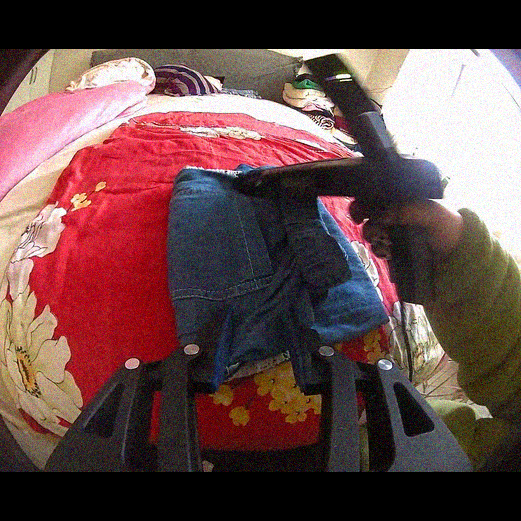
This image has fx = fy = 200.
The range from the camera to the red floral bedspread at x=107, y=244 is fourteen centimetres.
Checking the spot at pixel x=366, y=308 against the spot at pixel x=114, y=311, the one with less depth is the spot at pixel x=114, y=311.
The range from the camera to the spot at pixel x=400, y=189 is nine centimetres.
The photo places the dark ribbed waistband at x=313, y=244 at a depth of thirteen centimetres.
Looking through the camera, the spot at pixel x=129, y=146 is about twenty-two centimetres away.
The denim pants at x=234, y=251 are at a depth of thirteen centimetres.
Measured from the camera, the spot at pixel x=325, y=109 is one hundred twenty-four centimetres away.
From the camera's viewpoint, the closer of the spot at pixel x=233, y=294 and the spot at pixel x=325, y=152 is the spot at pixel x=233, y=294.
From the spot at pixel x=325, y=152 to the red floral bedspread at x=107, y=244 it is fifty-four centimetres.
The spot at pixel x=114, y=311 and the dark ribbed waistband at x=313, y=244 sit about fifteen centimetres from each other.
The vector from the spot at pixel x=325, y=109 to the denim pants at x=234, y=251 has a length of one hundred eighty centimetres.
